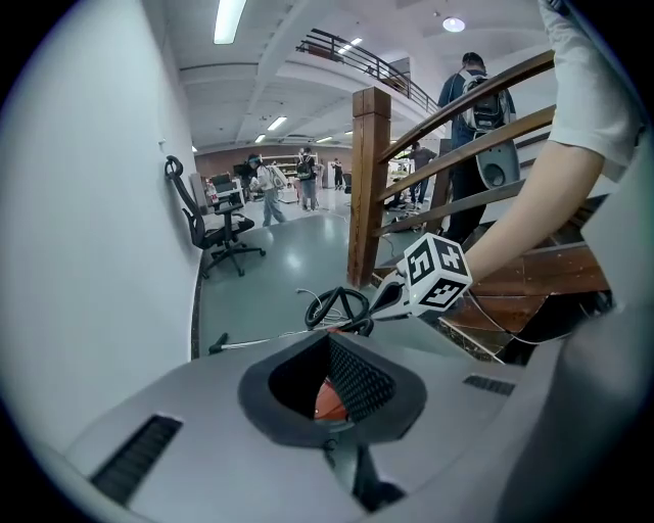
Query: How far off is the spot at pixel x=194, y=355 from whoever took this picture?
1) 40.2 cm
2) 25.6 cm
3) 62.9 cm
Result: 3
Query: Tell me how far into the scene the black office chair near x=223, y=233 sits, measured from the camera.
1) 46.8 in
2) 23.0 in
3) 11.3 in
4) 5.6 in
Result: 1
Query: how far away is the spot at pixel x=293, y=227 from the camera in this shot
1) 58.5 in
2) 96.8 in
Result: 2
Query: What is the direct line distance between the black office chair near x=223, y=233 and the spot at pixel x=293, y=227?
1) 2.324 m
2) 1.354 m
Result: 2
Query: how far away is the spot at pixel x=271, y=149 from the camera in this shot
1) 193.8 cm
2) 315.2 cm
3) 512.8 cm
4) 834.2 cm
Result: 3
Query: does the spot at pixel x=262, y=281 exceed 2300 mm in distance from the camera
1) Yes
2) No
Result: 2
